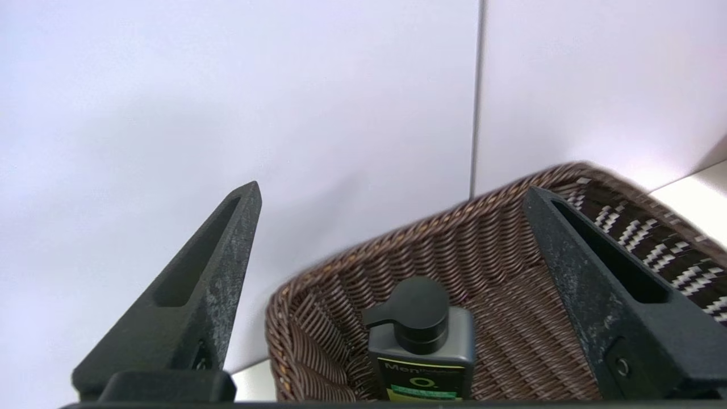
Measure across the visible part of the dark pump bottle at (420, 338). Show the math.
Actual span ≈ 6.2 cm
Edge pixels: (369, 339), (473, 338)
Span in pixels = √((473 − 369)² + (339 − 338)²) = 104 px
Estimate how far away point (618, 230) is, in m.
0.295
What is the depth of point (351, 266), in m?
0.276
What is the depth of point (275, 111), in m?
0.197
